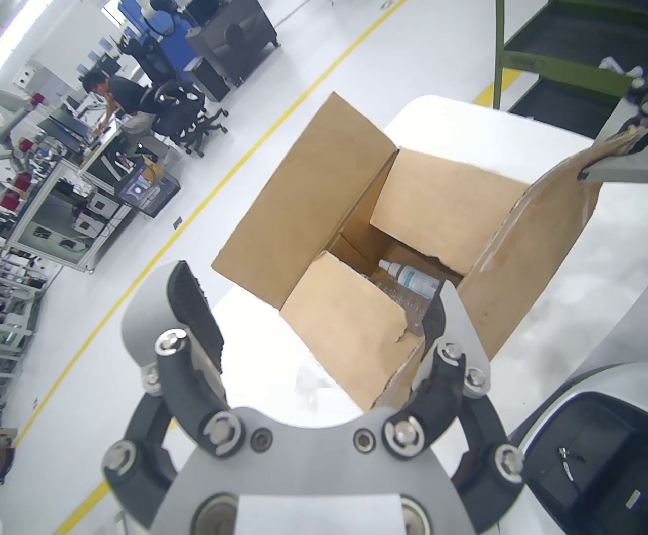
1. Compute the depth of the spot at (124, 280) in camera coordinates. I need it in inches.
About 89 in.
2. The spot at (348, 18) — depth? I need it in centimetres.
About 237 cm.
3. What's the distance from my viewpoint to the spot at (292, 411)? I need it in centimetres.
About 46 cm.
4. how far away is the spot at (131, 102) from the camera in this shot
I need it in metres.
About 2.40 m.
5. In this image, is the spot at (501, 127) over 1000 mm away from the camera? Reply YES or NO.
NO.
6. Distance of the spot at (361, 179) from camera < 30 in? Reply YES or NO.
YES.
